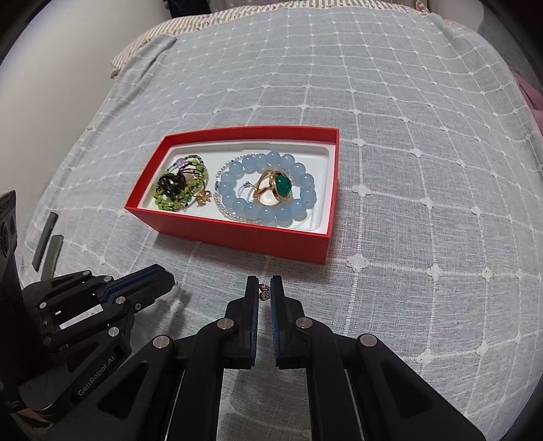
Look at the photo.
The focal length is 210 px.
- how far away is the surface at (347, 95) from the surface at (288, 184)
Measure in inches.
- Around 9.4 inches.
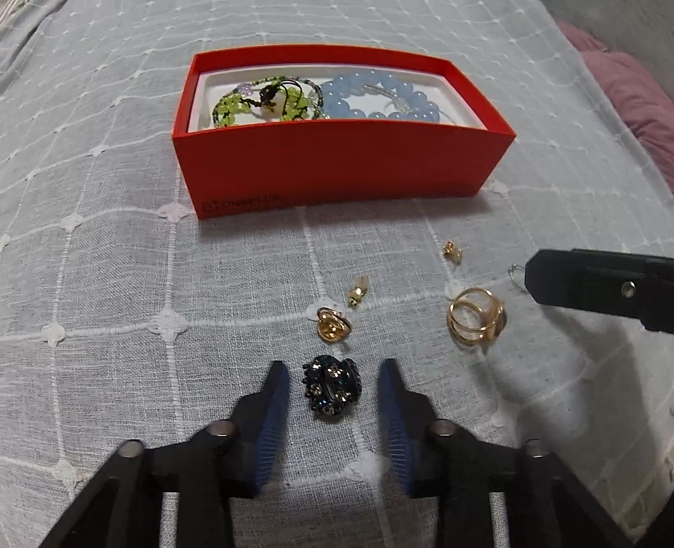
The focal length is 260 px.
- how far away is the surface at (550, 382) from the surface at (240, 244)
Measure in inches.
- Around 7.1 inches.
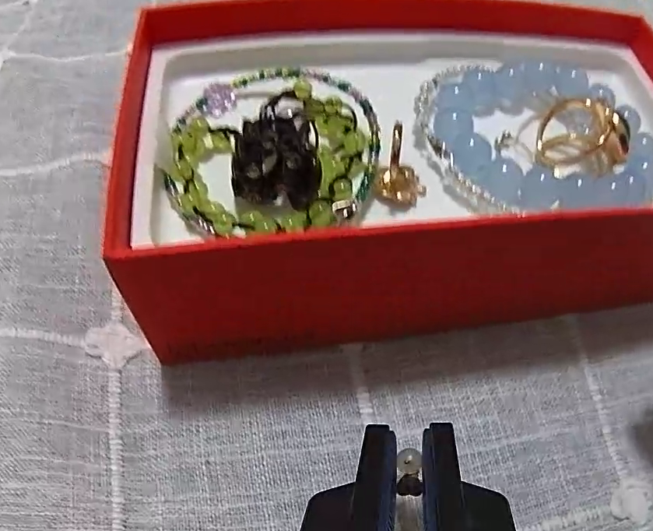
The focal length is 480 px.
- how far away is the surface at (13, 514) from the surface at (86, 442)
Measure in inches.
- Around 1.2 inches.
